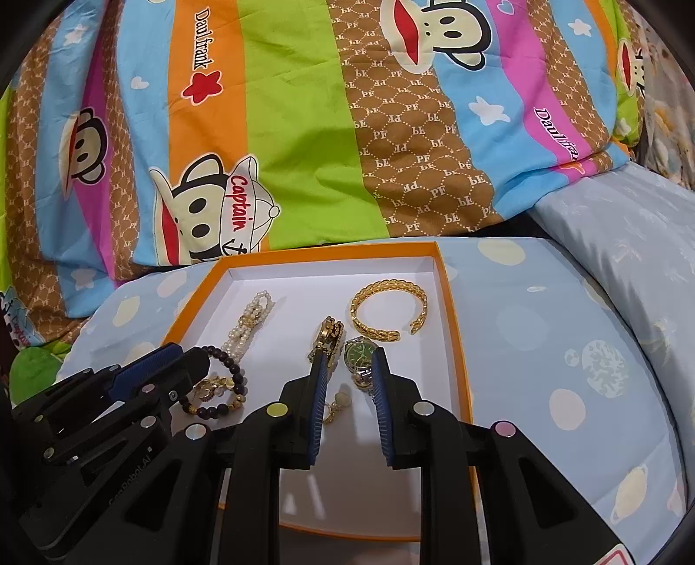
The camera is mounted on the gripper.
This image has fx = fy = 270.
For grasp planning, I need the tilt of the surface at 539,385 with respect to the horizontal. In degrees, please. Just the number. 0
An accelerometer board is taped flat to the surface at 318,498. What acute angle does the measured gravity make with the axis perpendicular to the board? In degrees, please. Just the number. 1
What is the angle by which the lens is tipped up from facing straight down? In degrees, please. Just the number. 51
